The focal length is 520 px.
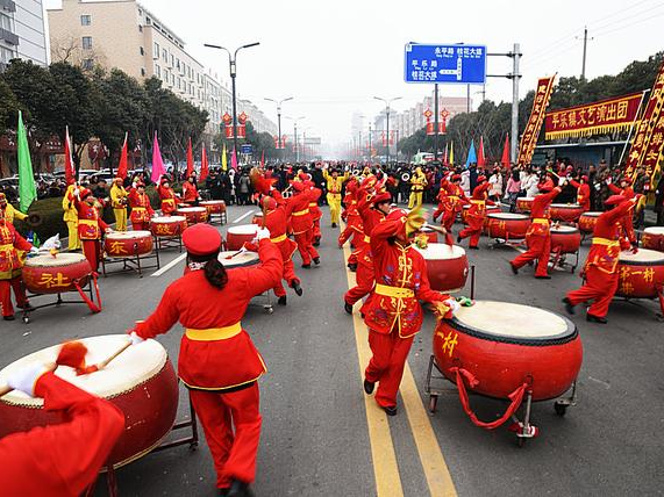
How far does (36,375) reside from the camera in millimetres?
1981

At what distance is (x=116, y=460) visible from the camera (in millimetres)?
2833

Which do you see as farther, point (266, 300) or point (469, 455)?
point (266, 300)

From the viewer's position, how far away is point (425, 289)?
4004 millimetres

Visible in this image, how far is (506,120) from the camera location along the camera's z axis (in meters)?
42.9

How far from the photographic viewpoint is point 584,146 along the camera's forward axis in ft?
73.8

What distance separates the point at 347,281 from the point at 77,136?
23.4 meters

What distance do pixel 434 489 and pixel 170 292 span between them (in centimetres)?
196

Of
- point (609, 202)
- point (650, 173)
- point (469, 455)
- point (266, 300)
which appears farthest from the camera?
point (650, 173)

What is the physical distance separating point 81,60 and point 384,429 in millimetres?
54964

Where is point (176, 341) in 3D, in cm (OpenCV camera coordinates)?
(-174, 105, 578)

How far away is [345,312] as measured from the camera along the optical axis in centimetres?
683

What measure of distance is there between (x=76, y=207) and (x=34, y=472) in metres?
7.92

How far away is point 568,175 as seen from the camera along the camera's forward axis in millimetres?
12995

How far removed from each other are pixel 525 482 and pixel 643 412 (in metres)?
1.59

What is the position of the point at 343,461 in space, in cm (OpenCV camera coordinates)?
(8, 141, 343)

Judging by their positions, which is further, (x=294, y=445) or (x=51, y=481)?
(x=294, y=445)

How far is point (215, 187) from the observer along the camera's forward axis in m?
23.0

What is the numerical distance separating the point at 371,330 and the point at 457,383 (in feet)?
2.55

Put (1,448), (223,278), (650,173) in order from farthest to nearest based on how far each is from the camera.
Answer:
(650,173) > (223,278) > (1,448)

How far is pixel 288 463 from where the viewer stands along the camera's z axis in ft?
11.2

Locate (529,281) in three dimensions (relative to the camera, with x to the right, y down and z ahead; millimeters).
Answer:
(3287, 551, 8636)

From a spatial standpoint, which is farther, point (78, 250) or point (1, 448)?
point (78, 250)
